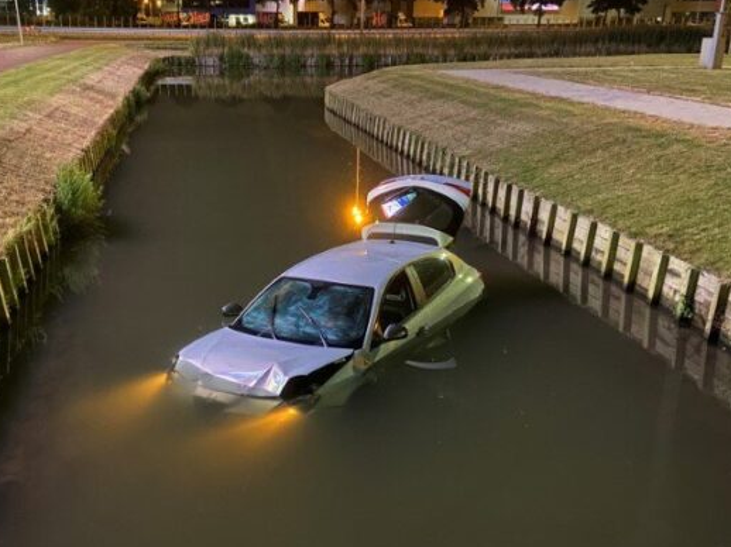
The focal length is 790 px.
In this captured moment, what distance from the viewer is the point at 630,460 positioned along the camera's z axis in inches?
350

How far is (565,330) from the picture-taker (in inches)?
506

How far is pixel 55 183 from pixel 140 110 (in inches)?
894

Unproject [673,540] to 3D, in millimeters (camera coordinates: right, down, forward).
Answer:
(2819, 2462, 7459)

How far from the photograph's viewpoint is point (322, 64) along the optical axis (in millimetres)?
59919

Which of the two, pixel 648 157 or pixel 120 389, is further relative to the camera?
pixel 648 157

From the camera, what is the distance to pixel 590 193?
57.3ft

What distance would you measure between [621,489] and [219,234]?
460 inches

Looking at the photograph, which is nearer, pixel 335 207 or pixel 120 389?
pixel 120 389

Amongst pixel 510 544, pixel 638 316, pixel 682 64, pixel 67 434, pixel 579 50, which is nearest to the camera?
pixel 510 544

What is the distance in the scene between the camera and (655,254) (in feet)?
45.5

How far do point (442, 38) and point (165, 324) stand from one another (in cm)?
5134

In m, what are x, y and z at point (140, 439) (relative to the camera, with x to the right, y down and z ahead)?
(-2.55, 1.88, 8.72)

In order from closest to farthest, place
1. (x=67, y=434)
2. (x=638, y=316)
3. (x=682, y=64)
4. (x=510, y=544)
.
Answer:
(x=510, y=544) < (x=67, y=434) < (x=638, y=316) < (x=682, y=64)

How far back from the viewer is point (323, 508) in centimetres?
759

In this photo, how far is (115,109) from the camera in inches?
1292

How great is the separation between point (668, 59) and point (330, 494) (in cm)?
4735

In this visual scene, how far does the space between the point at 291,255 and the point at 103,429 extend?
7.74m

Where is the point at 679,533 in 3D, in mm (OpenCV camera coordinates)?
(2914, 2434, 7578)

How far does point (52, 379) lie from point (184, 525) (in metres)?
4.28

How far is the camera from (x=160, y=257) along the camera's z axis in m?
16.3

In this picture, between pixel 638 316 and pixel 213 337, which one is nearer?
pixel 213 337

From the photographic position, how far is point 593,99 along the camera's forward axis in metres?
26.2
